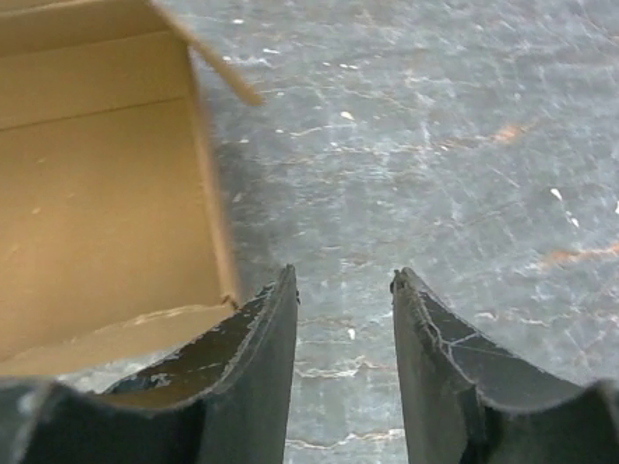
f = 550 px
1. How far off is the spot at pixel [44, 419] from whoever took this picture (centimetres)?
3.5
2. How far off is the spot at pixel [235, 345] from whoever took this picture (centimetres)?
9.3
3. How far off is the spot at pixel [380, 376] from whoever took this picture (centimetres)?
32.5
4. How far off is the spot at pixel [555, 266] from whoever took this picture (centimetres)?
35.4
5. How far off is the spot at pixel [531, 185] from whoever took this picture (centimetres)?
37.8
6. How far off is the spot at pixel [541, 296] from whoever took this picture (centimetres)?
34.5
